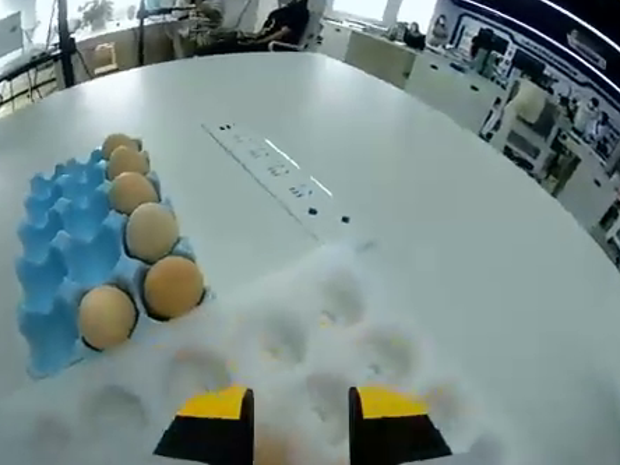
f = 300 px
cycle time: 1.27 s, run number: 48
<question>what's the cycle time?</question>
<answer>1.27 s</answer>
<question>Tell me how far into the scene the spot located at [270, 165] sits, measured from the camera. (Unit: cm) Return JSON.</question>
<answer>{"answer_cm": 33.8}</answer>
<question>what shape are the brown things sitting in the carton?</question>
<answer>rounded, egg-shaped</answer>
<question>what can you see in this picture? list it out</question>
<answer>a blue egg carton with some brown eggs, a blurry white tray with hollows, a white table, black and yellow gripper fingers, and people and desks in the background.</answer>
<question>Give the 3D distance separating the blue tray located at [60, 256] and the spot located at [270, 165]. (Unit: cm) Return JSON.</question>
<answer>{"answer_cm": 24.4}</answer>
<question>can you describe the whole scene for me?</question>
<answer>a gripper with black and yellow fingertips is held over a pale tray with round hollows on a big white table. to the left is a blue carton partly filled with brown eggs. behind the table there's a busy room with desks, windows and a few people.</answer>
<question>Which of the point at [462, 46] or the blue tray located at [60, 256] is the shorter distance from the camera? Return JSON.</question>
<answer>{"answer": "blue tray located at [60, 256]"}</answer>
